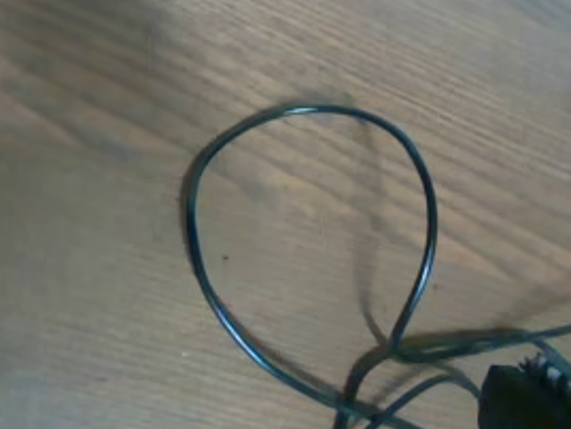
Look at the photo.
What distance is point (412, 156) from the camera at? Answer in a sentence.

Point (412, 156) sits about 41.5 cm away.

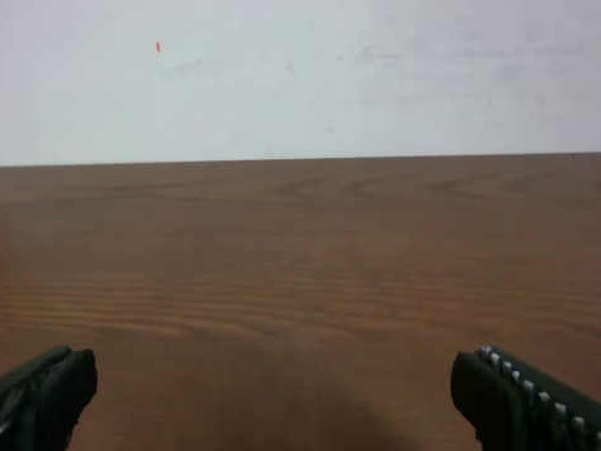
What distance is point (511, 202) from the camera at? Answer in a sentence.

Point (511, 202) sits about 49.0 cm away.

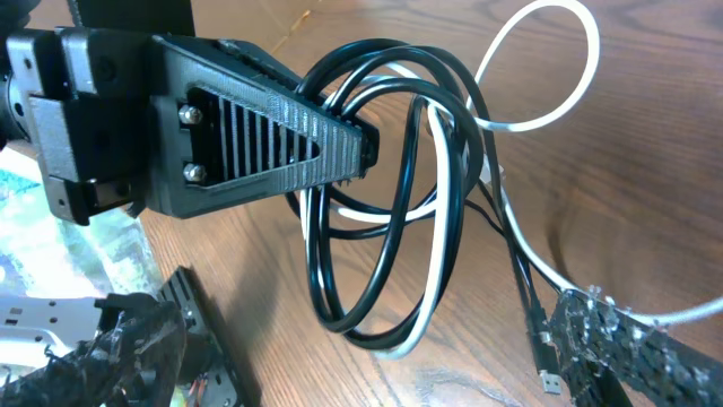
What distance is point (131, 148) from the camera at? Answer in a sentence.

Point (131, 148) sits about 12.9 cm away.

